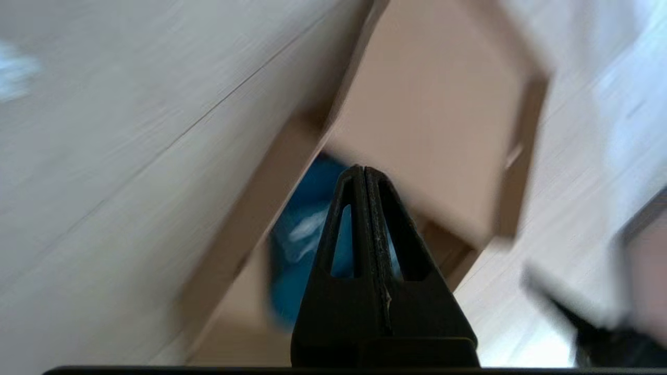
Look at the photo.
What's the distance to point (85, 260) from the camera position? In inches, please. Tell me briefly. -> Along the camera's viewing axis, point (85, 260) is 16.9in out.
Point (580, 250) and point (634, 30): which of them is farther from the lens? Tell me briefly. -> Out of point (580, 250) and point (634, 30), the one further from the camera is point (580, 250).
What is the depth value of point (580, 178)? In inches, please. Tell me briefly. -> Point (580, 178) sits 28.3in from the camera.
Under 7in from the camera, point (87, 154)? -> Nope
